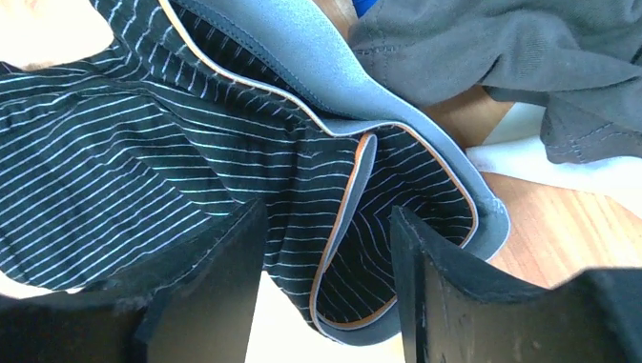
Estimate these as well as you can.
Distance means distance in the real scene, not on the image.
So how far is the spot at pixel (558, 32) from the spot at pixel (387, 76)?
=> 4.9 centimeters
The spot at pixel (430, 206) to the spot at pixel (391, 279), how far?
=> 3.1 centimeters
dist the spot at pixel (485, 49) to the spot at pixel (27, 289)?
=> 28.3 centimeters
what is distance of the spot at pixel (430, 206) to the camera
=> 15.4 centimeters
